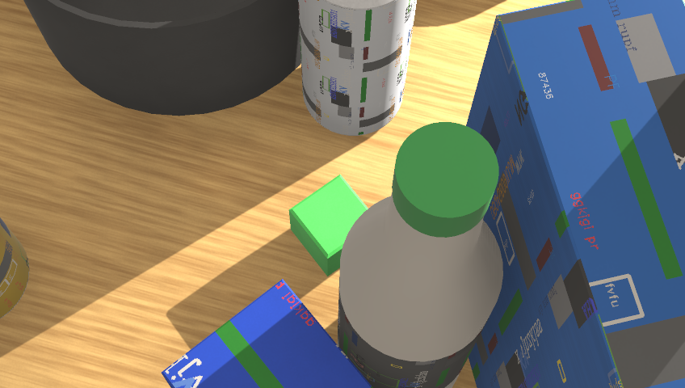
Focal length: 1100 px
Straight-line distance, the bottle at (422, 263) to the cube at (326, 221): 6.9 inches.
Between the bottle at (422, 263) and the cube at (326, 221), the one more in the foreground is the bottle.
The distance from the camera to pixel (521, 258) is 15.2 inches.
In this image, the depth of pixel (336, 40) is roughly 18.9 inches.
